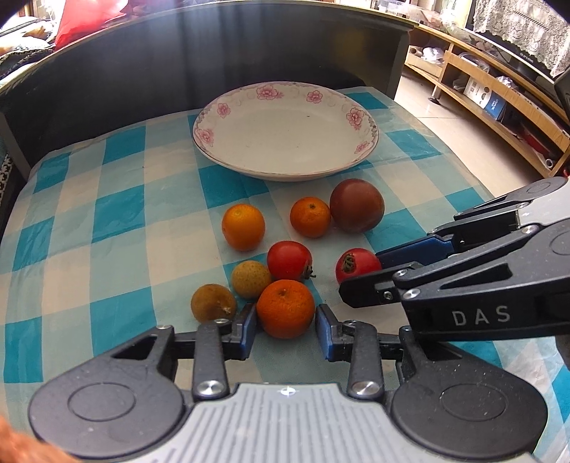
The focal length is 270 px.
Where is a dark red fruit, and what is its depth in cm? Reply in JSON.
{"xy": [357, 206], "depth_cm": 18.2}
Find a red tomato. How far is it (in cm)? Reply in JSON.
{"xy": [356, 265], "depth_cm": 15.3}
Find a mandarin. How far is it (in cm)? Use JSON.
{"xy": [285, 308], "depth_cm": 13.5}
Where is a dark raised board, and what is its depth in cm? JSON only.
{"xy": [214, 53], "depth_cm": 25.1}
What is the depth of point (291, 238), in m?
0.200
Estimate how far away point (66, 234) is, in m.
0.185
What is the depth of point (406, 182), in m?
0.242
